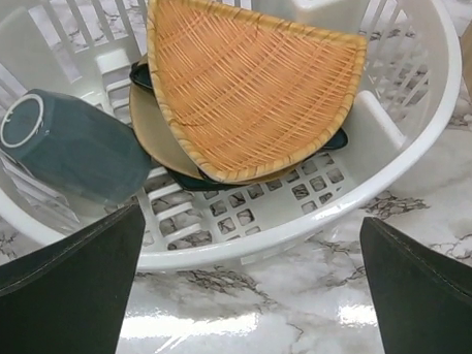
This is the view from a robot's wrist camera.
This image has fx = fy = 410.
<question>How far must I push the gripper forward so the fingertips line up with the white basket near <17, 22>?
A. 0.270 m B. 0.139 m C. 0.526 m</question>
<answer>A. 0.270 m</answer>
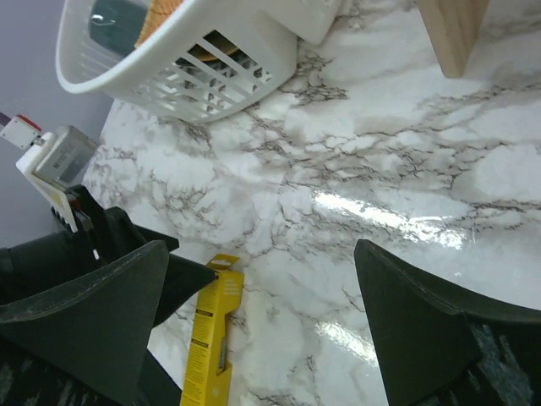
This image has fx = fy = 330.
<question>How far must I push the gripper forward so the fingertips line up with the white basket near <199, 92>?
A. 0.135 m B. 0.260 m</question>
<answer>B. 0.260 m</answer>
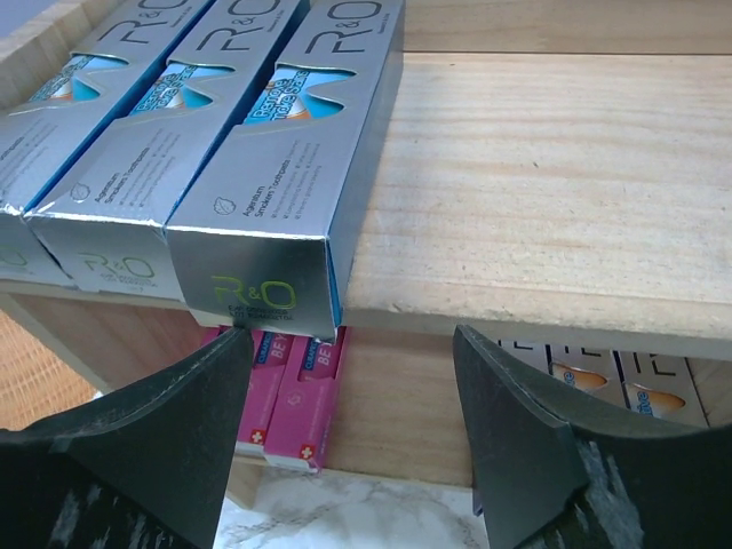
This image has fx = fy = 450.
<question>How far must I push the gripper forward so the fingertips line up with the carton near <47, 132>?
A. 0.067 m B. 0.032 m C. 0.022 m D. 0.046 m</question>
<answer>A. 0.067 m</answer>
